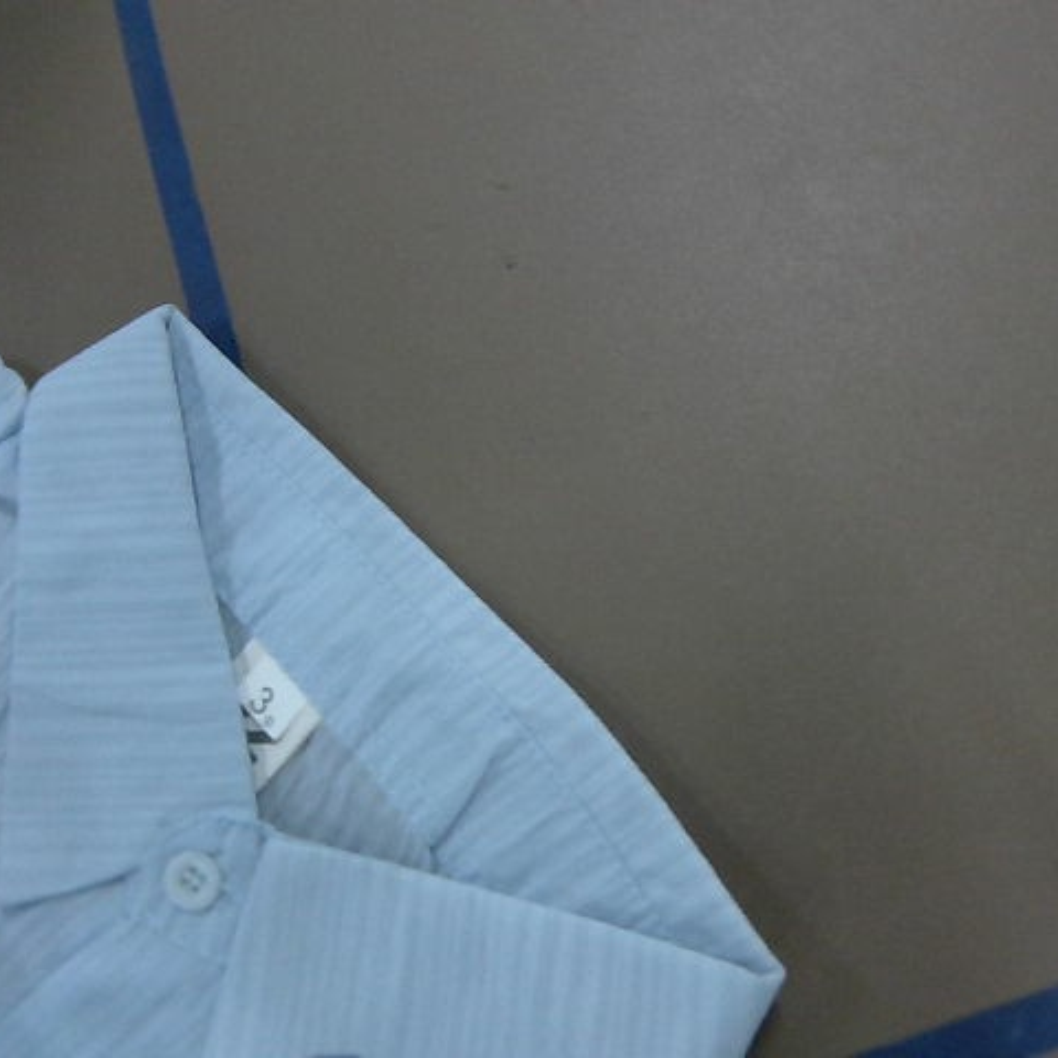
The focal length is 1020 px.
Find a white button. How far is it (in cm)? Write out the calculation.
Pixel: (190, 876)
Opposite edges: (192, 851), (192, 911)
Size in pixels = 911 − 851 = 60 px
True size ≈ 1.2 cm
Distance from the camera = focal length × true size ÷ size in pixels = 1020 × 1.2 ÷ 60 = 20.4 cm
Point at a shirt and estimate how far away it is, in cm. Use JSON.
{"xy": [117, 865], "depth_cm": 21.9}
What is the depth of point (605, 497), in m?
0.22
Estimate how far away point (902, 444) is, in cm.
21.7
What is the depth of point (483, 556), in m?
0.23
